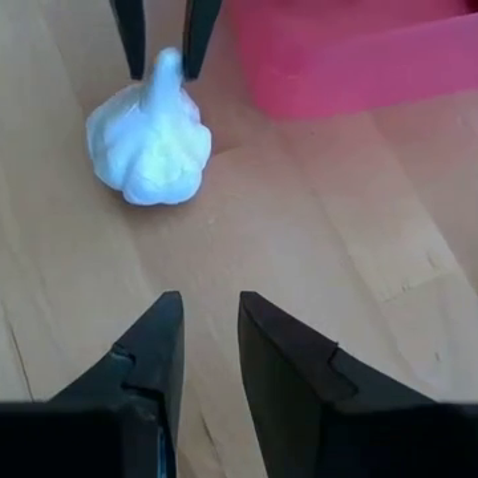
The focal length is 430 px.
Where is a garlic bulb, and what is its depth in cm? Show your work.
Location: (146, 132)
Opposite edges: (127, 88), (172, 203)
Size in the image = √((172 - 127)² + (203 - 88)²) = 123 px
Real size ≈ 5.3 cm
Depth = focal length × real size / size in the image = 430 × 5.3 / 123 = 18.5 cm
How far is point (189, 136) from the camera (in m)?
0.185
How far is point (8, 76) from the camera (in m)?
0.248
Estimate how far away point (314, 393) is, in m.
0.065
